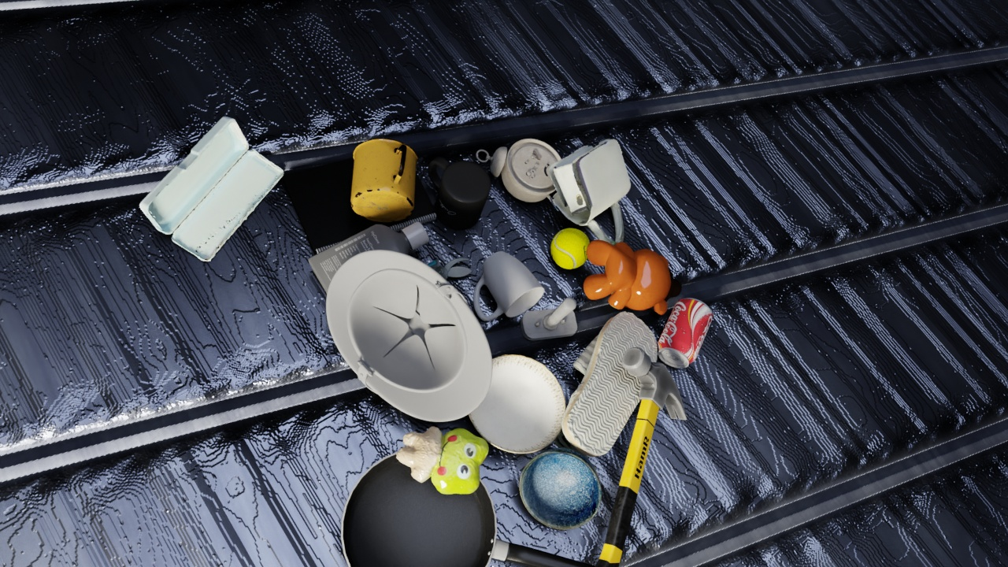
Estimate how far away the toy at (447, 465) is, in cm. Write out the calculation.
Edges: (395, 455), (486, 455)
Actual size ≈ 12.3 cm
Apparent size = 486 - 395 = 91 px
Focal length ≈ 720 px
Distance = focal length · actual size / apparent size = 720 · 12.3 / 91 = 97.3 cm
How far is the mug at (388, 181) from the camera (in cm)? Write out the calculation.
Edges: (383, 138), (383, 223)
Actual size ≈ 12.9 cm
Apparent size = 223 - 138 = 85 px
Distance = focal length · actual size / apparent size = 720 · 12.9 / 85 = 109.3 cm
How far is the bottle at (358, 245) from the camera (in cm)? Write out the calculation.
Edges: (314, 274), (422, 225)
Actual size ≈ 17.8 cm
Apparent size = √((422 - 314)² + (274 - 225)²) = 119 px
Distance = focal length · actual size / apparent size = 720 · 17.8 / 119 = 107.7 cm
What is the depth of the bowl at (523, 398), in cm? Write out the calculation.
Edges: (517, 354), (517, 454)
Actual size ≈ 14.5 cm
Apparent size = 454 - 354 = 100 px
Distance = focal length · actual size / apparent size = 720 · 14.5 / 100 = 104.4 cm
